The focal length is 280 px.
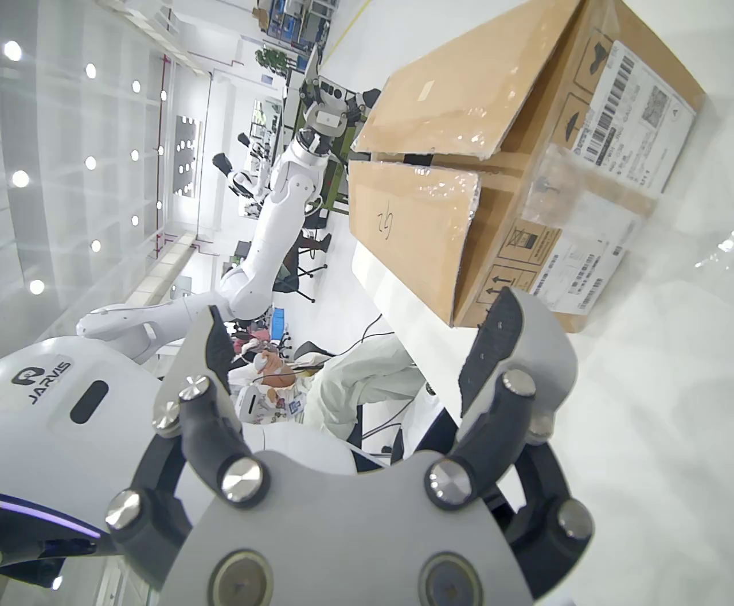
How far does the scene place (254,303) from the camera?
26.86 inches

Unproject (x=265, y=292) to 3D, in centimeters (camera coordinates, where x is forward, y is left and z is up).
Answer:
(68.4, 22.8, -0.4)

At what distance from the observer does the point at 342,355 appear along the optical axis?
3.385 ft

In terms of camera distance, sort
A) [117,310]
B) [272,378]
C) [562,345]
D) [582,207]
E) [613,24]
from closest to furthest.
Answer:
[562,345] < [613,24] < [582,207] < [117,310] < [272,378]

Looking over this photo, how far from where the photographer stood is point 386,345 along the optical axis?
96.6 centimetres

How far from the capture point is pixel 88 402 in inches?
13.41

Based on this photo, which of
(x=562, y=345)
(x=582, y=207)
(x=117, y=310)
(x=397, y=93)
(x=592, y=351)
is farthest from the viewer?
(x=117, y=310)

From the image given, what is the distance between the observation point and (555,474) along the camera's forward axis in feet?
0.221

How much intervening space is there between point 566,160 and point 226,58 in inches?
304.76

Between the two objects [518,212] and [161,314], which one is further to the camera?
[161,314]

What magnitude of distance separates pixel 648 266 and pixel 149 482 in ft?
1.156

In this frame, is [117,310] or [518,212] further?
[117,310]

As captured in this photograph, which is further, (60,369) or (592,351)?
(60,369)

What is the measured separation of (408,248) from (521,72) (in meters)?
0.161

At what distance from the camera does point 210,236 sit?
6.357 meters

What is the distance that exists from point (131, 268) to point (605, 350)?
7.825 meters

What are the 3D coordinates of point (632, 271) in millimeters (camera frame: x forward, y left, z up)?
(231, -252, 19)

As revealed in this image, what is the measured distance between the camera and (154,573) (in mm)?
51

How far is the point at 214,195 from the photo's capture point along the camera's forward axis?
6.143 meters

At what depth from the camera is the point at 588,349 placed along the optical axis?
0.262m

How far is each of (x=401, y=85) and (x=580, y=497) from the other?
499 millimetres

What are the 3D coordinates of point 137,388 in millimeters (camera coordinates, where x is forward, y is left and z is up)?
(408, 337, -150)

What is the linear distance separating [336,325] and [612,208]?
8.494ft
